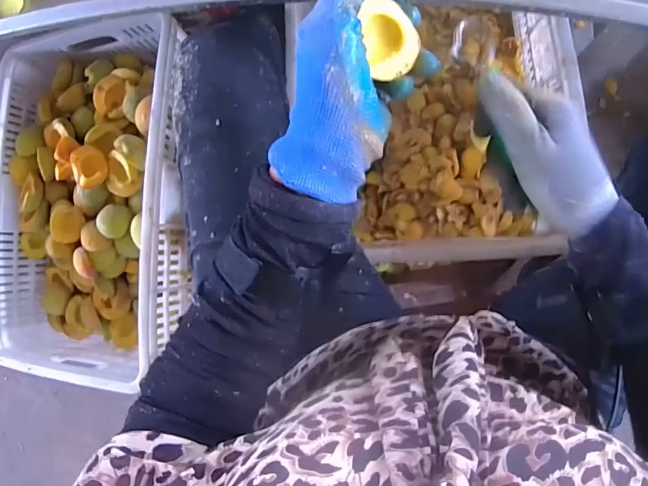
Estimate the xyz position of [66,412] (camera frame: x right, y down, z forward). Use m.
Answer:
(-0.595, 0.404, 0.933)

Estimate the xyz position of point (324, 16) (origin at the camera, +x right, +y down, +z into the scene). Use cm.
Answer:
(0.0, -12.7, 24.5)

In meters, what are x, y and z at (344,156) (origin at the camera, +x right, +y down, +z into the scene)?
(0.011, -0.048, 0.263)

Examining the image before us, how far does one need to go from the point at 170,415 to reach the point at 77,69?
24.29 inches

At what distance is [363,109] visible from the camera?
0.850 ft

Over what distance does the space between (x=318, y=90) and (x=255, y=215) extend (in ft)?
0.265

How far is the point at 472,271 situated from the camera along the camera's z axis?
75.1 centimetres

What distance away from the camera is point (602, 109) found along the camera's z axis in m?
0.721

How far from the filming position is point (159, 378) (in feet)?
0.937

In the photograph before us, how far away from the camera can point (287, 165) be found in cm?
26.0

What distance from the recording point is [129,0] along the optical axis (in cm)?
39.6

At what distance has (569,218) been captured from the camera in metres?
0.254

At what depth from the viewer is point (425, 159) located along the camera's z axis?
0.648 metres

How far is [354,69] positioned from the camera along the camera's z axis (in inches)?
9.81
